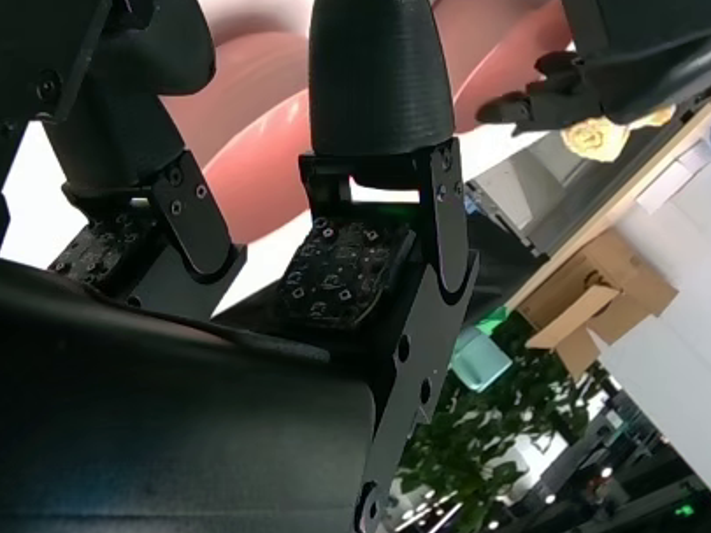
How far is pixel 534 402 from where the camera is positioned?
13.340ft

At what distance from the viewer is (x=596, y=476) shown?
4472 mm

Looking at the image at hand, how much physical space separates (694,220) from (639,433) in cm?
267.1

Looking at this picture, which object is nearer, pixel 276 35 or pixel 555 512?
pixel 276 35

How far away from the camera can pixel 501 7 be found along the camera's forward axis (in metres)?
0.379

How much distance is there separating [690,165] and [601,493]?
3.143 metres

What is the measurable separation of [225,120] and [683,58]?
7.99 inches

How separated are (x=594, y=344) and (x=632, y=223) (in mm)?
433

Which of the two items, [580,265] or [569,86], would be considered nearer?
[569,86]

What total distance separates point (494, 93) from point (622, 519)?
4.508 m

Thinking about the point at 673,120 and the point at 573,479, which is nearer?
the point at 673,120

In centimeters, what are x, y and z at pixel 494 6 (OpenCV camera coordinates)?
(7.9, -14.9, 38.2)

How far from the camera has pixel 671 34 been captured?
0.815ft

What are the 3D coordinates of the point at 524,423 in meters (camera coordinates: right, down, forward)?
(1.019, 0.942, 4.203)

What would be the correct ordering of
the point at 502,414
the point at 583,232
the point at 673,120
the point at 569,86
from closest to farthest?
1. the point at 569,86
2. the point at 673,120
3. the point at 583,232
4. the point at 502,414

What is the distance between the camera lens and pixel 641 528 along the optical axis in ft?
13.935

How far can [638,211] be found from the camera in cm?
211.2

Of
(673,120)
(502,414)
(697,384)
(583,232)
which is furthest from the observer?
(502,414)

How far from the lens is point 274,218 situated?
393 millimetres

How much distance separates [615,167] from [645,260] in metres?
0.451

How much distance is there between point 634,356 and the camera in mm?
2319

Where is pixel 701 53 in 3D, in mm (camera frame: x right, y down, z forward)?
(150, -92, 285)

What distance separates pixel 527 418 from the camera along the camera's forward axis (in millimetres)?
4242
